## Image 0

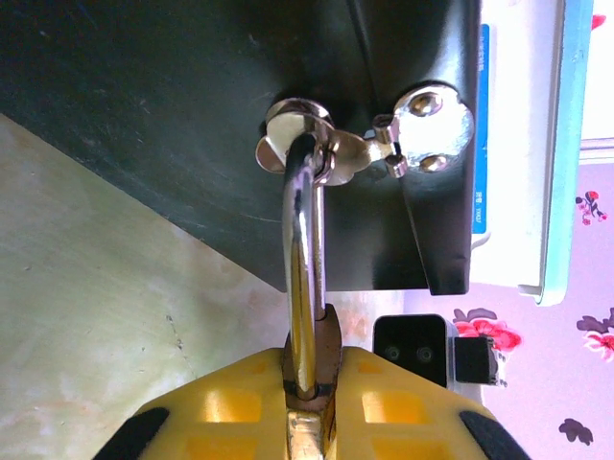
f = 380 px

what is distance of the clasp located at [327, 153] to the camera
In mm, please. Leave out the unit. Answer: 66
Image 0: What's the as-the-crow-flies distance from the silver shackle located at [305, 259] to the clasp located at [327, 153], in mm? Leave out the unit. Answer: 19
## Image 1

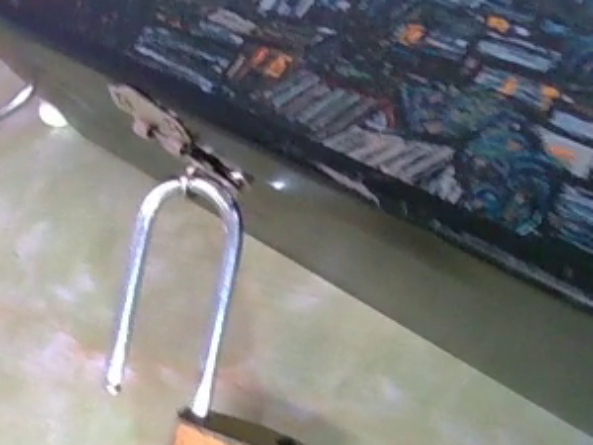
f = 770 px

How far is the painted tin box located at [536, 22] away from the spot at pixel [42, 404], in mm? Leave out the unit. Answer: 177
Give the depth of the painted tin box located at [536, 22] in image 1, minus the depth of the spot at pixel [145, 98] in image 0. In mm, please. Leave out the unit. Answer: 46
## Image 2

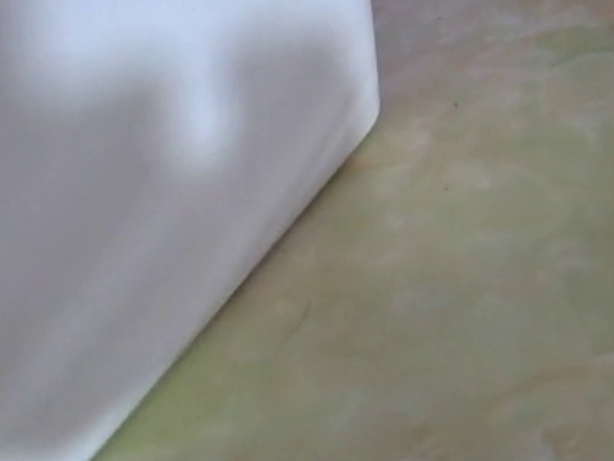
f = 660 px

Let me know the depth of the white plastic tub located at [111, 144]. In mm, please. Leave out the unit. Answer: 144
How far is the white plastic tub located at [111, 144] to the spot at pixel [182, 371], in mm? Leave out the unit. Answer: 72
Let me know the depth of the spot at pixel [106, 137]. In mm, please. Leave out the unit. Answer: 142
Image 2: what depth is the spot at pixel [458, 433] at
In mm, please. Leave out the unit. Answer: 151
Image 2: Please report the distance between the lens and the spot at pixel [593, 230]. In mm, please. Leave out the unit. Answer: 188
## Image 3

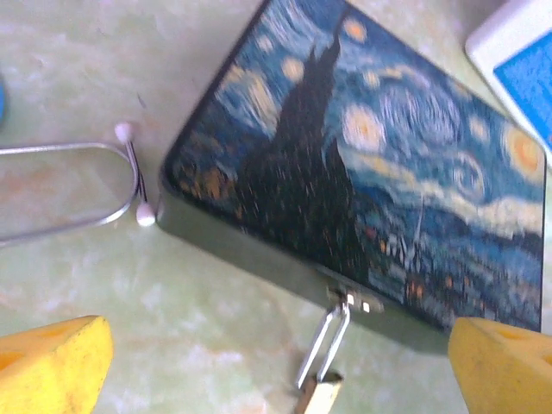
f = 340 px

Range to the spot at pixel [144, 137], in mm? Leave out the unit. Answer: 237
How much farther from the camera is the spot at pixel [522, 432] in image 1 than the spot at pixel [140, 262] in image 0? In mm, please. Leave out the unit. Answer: 48
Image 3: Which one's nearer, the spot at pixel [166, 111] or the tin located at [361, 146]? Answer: tin located at [361, 146]
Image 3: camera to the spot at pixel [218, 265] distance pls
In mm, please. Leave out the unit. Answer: 232
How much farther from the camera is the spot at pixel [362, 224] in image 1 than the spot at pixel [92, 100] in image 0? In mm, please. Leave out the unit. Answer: 58
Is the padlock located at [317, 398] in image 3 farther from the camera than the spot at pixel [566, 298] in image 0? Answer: no
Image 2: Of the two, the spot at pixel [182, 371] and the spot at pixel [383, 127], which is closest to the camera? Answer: spot at pixel [182, 371]
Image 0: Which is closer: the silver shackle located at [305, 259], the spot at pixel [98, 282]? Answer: silver shackle located at [305, 259]
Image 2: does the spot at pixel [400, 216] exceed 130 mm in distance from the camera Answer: yes
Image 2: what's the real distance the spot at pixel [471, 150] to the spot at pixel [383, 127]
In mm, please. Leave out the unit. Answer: 38
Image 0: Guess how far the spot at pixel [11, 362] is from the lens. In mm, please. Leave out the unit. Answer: 87
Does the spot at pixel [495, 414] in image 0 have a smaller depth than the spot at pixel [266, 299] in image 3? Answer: no
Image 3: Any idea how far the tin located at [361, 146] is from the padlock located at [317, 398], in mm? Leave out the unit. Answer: 157
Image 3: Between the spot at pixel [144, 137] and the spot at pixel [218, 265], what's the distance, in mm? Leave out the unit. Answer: 103
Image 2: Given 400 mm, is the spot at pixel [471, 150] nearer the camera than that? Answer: yes
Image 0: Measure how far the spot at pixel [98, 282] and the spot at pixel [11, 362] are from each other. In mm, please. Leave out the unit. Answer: 28
